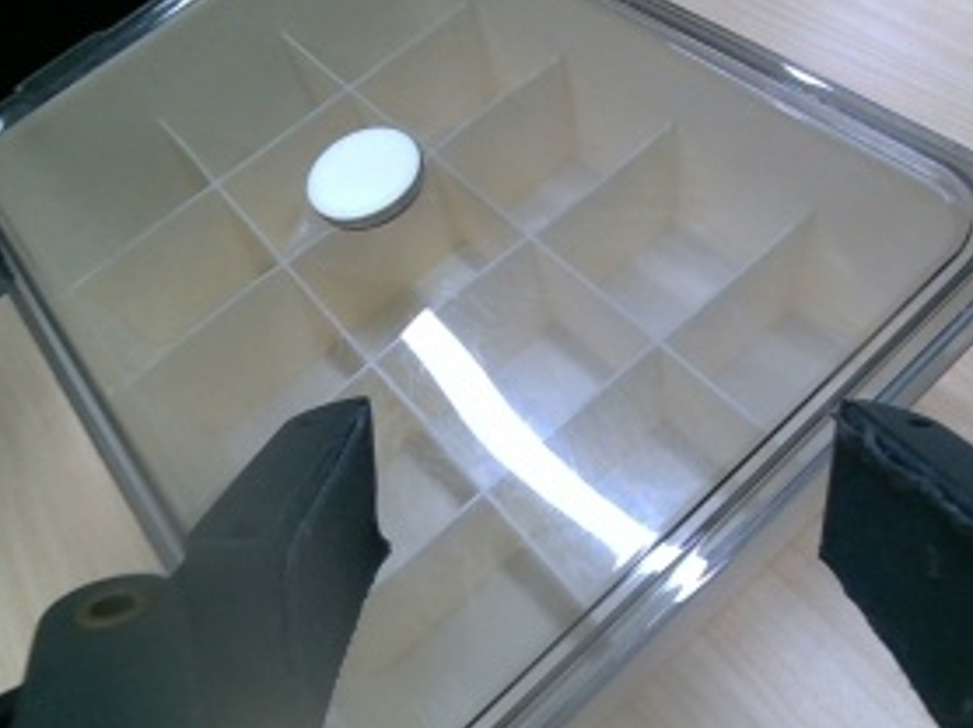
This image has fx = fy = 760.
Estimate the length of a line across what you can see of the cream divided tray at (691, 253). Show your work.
Actual size ~ 20.2 cm
Edge pixels: (151, 534), (701, 25)
Size in pixels = sqrt((701 - 151)**2 + (534 - 25)**2) = 749 px
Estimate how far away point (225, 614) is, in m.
0.07
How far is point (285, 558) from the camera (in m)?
0.07
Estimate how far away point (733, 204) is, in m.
0.25
